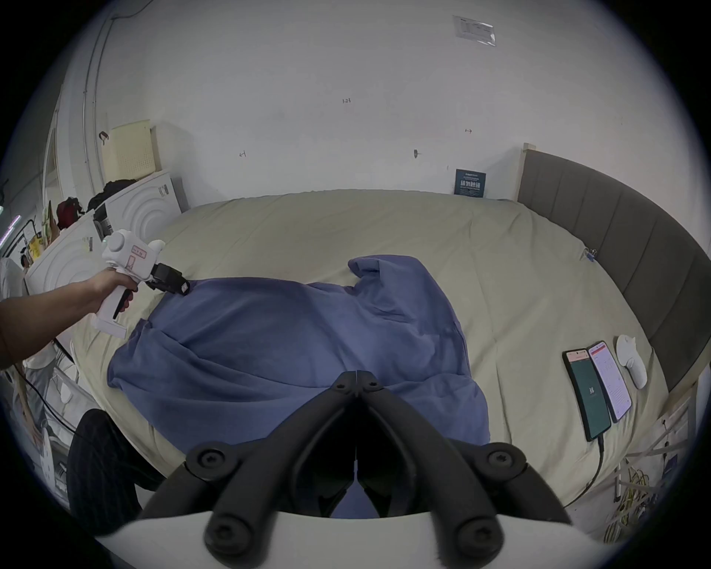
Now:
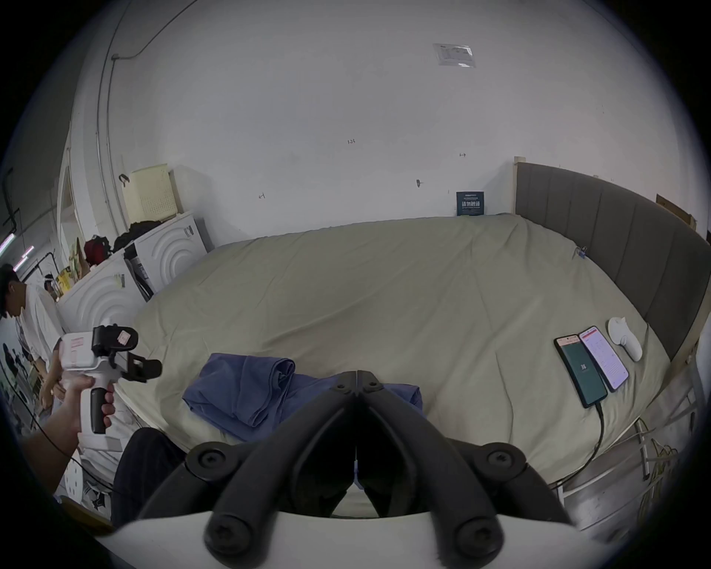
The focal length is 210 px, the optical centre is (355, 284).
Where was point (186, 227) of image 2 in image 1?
[161, 186]
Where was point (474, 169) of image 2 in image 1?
[479, 148]
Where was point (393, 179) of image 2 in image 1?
[388, 145]
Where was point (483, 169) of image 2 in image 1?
[489, 149]
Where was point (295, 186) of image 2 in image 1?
[279, 145]
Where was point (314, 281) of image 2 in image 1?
[279, 247]
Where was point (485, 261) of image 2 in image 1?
[486, 245]
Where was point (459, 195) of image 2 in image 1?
[459, 172]
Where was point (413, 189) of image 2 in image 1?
[409, 159]
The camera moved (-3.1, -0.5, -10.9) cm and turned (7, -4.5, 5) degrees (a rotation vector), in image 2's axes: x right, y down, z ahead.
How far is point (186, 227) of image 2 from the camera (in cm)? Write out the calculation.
Match in image 1: (161, 186)
Lens distortion: too large to triangulate
Estimated depth ~ 116.8 cm
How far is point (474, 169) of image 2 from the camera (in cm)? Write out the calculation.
Match in image 1: (479, 148)
Lens distortion: too large to triangulate
Estimated depth ~ 94.9 cm
